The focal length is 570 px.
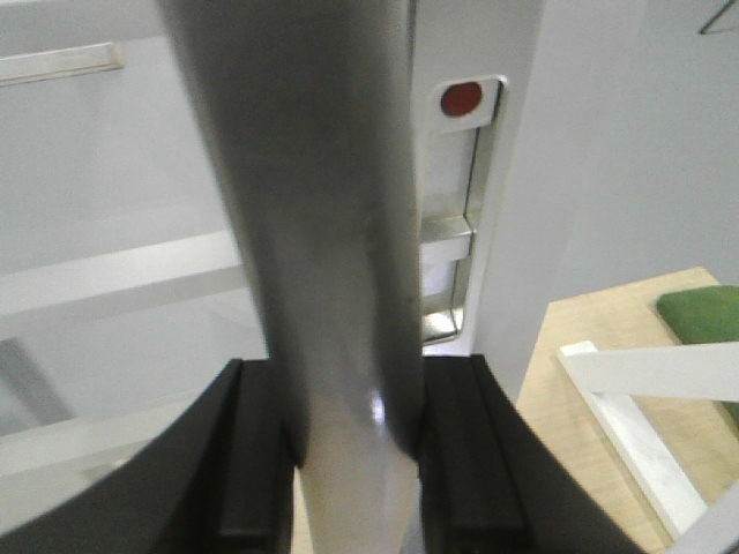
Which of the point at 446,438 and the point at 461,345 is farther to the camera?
the point at 461,345

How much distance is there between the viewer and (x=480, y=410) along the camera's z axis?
0.093 meters

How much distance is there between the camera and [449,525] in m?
0.072

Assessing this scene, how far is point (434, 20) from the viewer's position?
196mm

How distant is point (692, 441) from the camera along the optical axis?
985 millimetres

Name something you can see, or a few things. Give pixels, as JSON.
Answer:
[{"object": "lock plate", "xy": [457, 230]}]

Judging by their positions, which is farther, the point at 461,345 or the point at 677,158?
the point at 677,158

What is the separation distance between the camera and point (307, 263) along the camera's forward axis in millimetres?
73

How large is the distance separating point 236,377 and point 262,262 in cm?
3.7

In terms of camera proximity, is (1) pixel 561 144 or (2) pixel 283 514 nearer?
(2) pixel 283 514

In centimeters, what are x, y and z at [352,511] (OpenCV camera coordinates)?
(0.0, 5.4, 11.8)

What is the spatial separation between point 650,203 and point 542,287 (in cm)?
146.2

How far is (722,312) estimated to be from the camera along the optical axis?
1.148 meters

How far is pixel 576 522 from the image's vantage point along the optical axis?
0.231 feet

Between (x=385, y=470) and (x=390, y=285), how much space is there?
0.147ft

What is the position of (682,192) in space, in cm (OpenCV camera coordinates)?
(91.4, -16.7, 158.8)

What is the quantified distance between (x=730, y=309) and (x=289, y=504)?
4.294 feet

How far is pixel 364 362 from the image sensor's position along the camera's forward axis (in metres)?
0.085
